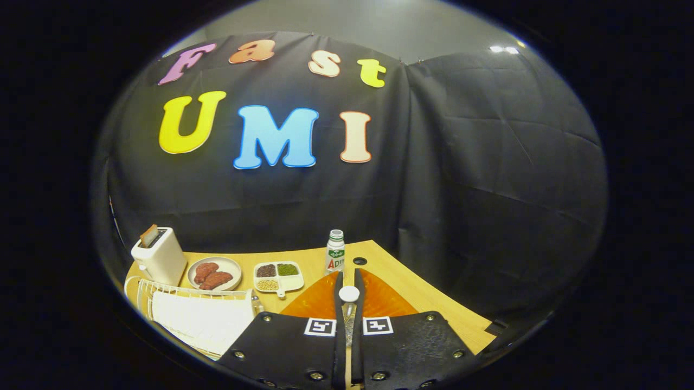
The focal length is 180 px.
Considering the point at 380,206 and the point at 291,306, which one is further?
the point at 380,206

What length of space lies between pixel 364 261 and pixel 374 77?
3.710 ft

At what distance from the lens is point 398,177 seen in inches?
40.39

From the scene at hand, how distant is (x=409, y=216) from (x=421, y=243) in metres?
0.20

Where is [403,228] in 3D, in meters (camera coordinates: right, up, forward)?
(0.312, -0.183, 1.041)

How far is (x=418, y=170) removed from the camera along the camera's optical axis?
0.93m

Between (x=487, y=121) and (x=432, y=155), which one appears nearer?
(x=487, y=121)

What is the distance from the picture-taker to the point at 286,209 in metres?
0.77

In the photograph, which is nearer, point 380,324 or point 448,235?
point 380,324

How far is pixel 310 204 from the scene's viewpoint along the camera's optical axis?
819 millimetres

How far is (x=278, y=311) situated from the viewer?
0.36 meters

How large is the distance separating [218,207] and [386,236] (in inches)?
37.40

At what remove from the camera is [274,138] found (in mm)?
657

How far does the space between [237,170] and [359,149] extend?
596 mm

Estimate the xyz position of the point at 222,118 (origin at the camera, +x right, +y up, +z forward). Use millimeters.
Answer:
(-536, 399, 508)

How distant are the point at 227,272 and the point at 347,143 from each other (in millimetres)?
827

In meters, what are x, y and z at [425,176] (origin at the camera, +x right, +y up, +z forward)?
(0.404, 0.161, 0.903)

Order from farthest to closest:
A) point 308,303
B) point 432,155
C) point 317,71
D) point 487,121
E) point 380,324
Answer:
point 432,155 > point 317,71 > point 487,121 > point 308,303 > point 380,324

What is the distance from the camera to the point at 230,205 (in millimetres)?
624

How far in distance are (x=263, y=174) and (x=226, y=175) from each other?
16.7cm

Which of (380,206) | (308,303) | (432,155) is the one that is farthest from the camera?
(380,206)

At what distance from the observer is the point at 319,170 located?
2.634 feet

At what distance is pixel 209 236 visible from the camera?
58.7 centimetres
